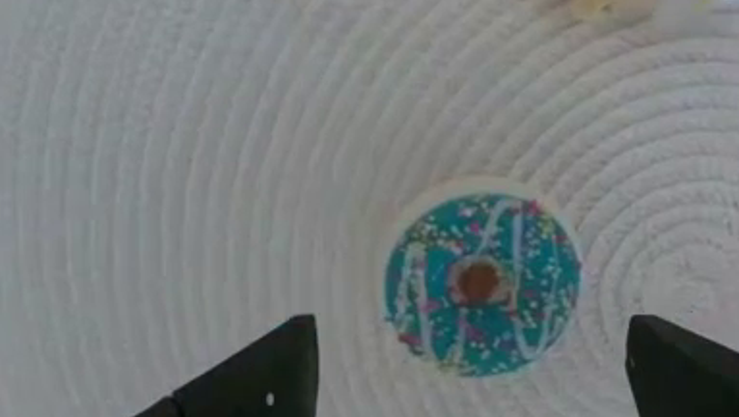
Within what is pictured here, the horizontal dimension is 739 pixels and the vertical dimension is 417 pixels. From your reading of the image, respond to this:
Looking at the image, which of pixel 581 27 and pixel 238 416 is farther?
pixel 581 27

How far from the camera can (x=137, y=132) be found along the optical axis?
0.154 meters

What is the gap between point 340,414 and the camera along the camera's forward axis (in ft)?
0.546

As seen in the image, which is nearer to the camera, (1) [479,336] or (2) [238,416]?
(2) [238,416]

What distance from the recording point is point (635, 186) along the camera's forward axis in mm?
153

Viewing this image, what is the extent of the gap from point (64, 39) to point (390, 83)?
0.075m

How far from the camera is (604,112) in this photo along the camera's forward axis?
15.0cm

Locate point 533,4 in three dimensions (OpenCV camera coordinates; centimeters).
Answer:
(3.8, -4.7, 14.6)

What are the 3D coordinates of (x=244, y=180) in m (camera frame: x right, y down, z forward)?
(-0.030, -0.007, 0.156)

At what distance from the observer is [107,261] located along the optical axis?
0.160 metres

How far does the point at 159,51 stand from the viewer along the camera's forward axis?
0.151m

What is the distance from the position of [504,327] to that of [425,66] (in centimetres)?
6.9

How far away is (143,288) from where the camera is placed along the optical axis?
6.36 inches

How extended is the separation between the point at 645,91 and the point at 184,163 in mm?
112

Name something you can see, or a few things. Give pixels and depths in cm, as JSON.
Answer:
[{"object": "white plate", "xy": [143, 170], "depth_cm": 15.6}, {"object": "tiny teal donut", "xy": [479, 284], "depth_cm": 15.9}]

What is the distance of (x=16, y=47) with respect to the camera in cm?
15.2

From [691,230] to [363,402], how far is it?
0.096 meters
